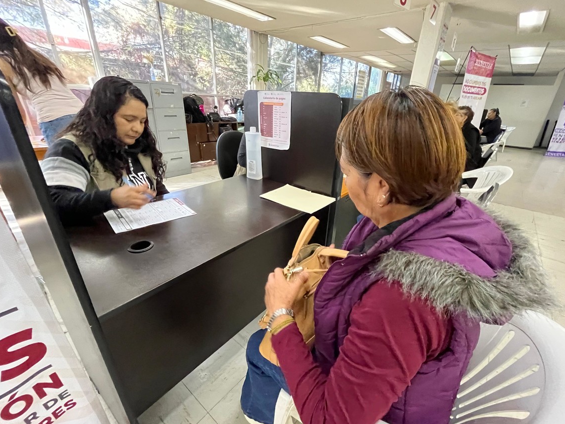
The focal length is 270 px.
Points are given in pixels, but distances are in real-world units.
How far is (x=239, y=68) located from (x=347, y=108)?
5.71 metres

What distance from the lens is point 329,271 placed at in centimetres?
58

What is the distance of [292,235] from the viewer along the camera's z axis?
1394mm

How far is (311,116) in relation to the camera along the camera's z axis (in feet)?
4.39

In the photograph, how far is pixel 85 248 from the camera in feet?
2.96

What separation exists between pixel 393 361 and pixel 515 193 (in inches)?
199

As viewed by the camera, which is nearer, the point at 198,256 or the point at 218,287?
the point at 198,256

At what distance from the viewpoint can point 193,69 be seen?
17.5 feet

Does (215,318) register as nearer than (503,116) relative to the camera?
Yes

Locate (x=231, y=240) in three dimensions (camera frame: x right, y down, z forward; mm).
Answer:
(-180, 102, 974)

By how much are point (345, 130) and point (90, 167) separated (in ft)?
3.74

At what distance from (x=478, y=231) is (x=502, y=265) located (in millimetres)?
92

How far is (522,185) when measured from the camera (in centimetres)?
457

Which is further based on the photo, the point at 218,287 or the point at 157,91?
the point at 157,91

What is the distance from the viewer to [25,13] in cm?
347

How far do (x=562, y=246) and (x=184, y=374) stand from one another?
11.4ft

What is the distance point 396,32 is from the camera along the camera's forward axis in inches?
201

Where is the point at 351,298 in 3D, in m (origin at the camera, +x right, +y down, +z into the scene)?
(0.14, 0.18, 0.55)

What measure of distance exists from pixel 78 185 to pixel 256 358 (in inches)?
36.8

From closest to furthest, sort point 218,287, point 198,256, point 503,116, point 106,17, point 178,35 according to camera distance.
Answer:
point 198,256 → point 218,287 → point 106,17 → point 178,35 → point 503,116

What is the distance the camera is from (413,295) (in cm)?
44

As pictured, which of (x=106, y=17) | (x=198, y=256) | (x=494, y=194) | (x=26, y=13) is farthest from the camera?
(x=106, y=17)

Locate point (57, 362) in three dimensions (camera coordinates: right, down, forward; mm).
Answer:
(-490, 330, 605)
